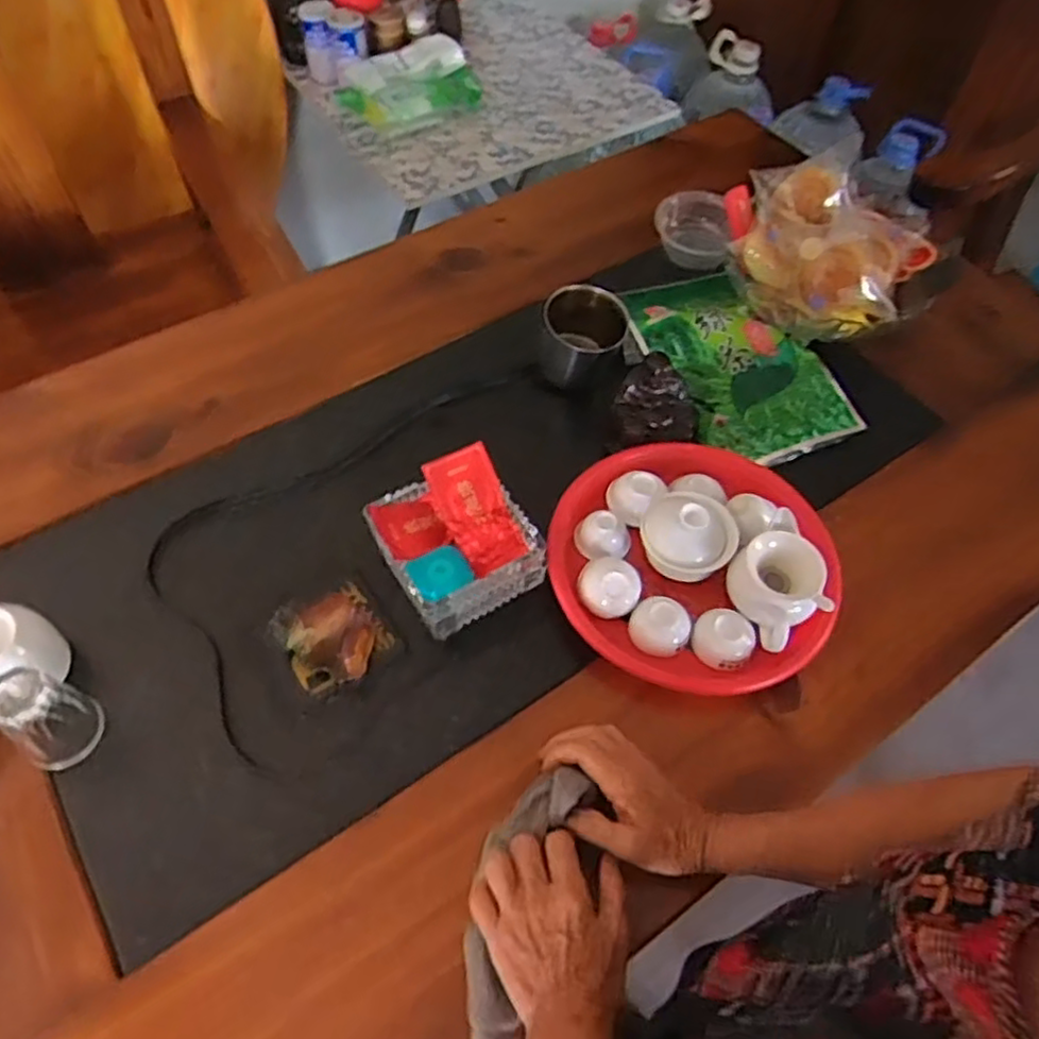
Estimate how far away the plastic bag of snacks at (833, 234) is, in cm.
80.2
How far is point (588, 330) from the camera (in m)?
0.771
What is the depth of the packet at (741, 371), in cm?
81.7
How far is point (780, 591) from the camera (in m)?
0.625
